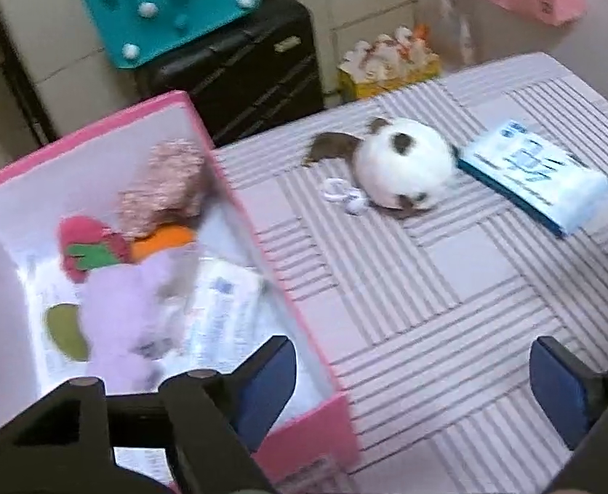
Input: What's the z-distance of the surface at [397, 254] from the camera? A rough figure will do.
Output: 42 centimeters.
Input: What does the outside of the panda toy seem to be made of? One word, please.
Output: Plush
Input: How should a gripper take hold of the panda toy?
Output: Gently, around its round body
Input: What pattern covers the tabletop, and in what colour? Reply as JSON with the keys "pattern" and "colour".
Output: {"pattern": "stripes", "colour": "grey"}
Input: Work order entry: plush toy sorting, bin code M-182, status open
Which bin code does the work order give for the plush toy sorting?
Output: Bin code M-182
